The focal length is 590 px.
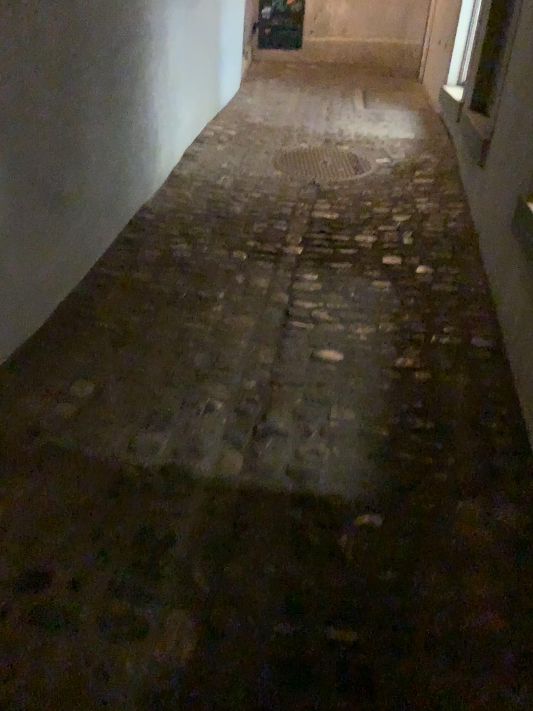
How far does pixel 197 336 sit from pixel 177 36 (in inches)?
98.4

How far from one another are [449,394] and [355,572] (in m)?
0.74

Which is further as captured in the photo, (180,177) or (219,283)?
(180,177)

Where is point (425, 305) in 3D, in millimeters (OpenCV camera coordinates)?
(648, -172, 2387)

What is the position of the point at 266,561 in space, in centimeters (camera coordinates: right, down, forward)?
(0, 49, 136)

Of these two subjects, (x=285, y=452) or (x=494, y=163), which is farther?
(x=494, y=163)

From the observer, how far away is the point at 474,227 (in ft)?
9.63

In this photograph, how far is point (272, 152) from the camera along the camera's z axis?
425 cm

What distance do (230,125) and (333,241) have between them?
2427 mm

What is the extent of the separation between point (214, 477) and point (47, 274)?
1035 mm

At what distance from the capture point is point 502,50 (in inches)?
110

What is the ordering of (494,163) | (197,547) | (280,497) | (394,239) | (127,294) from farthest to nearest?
(394,239) → (494,163) → (127,294) → (280,497) → (197,547)

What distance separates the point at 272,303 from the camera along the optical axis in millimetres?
2381

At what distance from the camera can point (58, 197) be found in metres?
2.14

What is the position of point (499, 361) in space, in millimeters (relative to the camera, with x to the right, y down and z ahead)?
(806, 46, 2021)

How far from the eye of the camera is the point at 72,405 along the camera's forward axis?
1777 millimetres

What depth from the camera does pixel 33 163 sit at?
1.95 metres

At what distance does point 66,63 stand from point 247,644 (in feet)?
6.59

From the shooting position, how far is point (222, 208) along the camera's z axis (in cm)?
322

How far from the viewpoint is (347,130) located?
4910mm

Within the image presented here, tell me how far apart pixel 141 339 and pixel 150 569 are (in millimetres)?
956

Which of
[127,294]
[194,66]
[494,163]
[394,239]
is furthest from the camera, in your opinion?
[194,66]

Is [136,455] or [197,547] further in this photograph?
[136,455]
